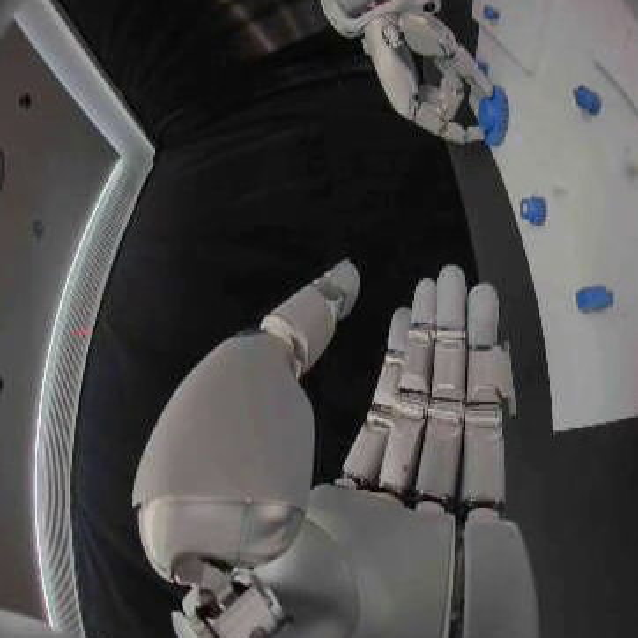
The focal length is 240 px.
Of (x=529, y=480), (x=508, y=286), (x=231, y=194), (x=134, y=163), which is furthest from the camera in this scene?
(x=134, y=163)

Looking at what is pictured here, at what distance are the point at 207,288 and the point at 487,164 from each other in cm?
85.5

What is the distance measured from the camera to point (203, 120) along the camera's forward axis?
4.249 feet

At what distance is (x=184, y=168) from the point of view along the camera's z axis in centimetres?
123.7

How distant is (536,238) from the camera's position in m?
0.171

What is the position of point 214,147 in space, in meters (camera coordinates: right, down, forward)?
(-0.600, -0.797, 1.186)

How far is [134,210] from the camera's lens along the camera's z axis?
4.340 ft

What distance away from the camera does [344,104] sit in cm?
91.1

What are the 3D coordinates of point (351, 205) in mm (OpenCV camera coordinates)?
(99, -285, 715)

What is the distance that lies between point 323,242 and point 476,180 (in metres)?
0.458

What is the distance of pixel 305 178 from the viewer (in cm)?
83.3

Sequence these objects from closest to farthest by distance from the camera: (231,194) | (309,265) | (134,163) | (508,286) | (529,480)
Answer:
(529,480) < (508,286) < (309,265) < (231,194) < (134,163)

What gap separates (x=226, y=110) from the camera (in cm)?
123.9

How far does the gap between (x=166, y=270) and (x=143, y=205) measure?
0.740 m

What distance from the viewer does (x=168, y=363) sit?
77.3cm

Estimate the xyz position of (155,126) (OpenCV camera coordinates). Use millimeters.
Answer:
(-1229, -1193, 1370)

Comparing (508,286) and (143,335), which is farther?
(143,335)

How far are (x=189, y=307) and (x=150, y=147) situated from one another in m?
1.351

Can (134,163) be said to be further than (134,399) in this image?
Yes

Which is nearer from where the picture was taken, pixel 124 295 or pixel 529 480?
pixel 529 480

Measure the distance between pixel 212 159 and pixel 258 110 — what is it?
0.337 m

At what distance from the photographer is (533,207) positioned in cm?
15.1

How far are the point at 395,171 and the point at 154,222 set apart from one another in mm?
1257
